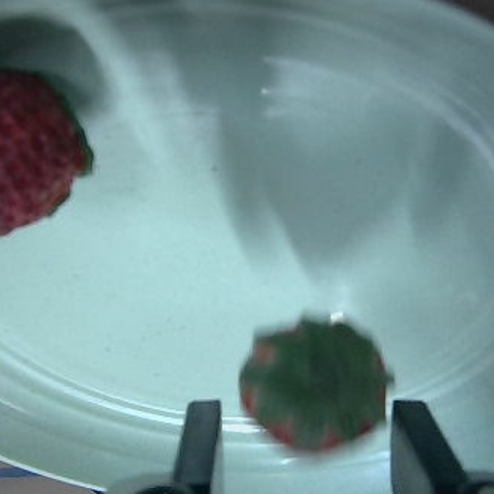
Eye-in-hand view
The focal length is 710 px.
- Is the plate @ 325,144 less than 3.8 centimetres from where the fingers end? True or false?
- False
